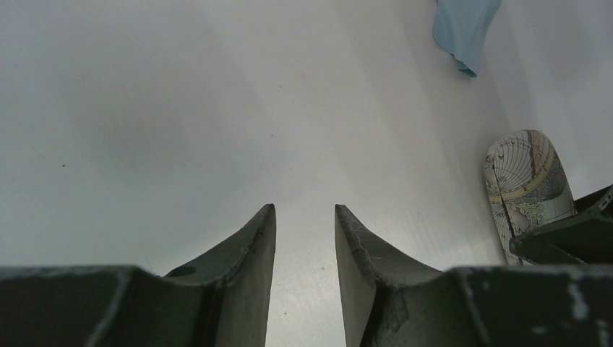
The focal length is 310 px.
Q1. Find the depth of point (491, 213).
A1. 10 in

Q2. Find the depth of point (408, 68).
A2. 9 in

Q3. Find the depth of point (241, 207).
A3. 8 in

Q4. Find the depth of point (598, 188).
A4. 12 in

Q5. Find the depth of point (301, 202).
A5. 8 in

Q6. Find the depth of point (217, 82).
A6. 8 in

